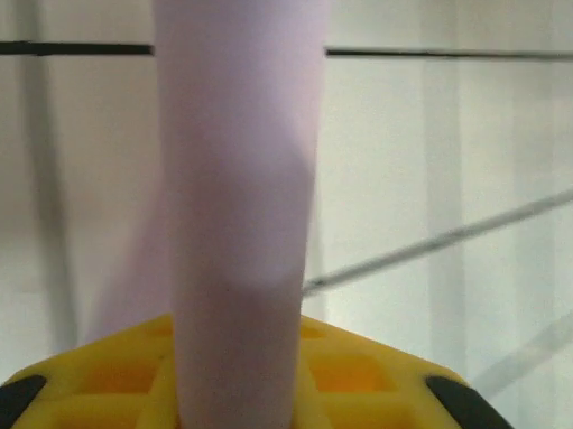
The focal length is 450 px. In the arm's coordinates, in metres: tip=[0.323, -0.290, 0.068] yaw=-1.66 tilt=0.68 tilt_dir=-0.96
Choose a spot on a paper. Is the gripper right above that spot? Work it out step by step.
Paper: pixel (240, 155)
Spot straight below the gripper: (128, 262)
Offset right in the picture ≈ -0.022 m, ignoring height (the point only appears right of the landing spot because of the viewpoint)
Offset up in the picture ≈ 0.038 m
Picture right, in the arm's axes = (cos(yaw), sin(yaw)) = (cos(-1.66), sin(-1.66)) = (-0.089, -0.996)
Picture up, in the arm's axes = (-sin(yaw), cos(yaw)) = (0.996, -0.089)
Move = offset right × picture right + offset up × picture up = -0.022 × (-0.089, -0.996) + 0.038 × (0.996, -0.089) = (0.040, 0.019) m
New position = tip + move = (0.323, -0.290) + (0.040, 0.019) = (0.363, -0.271) m
Distance to move = √(0.040² + 0.019²) = 0.044 m
Lined up (within 0.02 m)? 0.044 ≥ 0.02, so no
